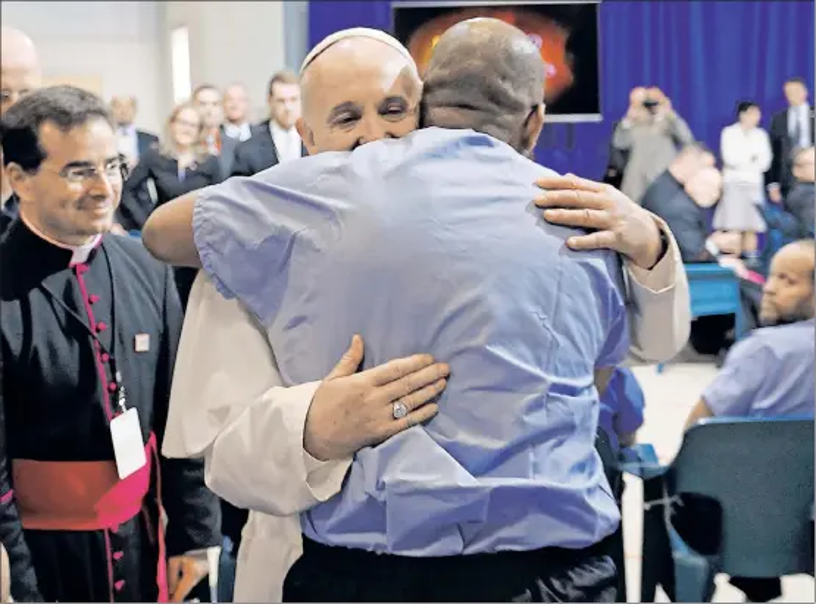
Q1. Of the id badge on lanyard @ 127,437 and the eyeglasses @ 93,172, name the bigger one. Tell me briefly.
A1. The id badge on lanyard, at its longest.

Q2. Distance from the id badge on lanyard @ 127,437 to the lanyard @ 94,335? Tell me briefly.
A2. About 0.16 m, straight-line.

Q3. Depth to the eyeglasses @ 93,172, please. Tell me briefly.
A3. Roughly 2.39 m.

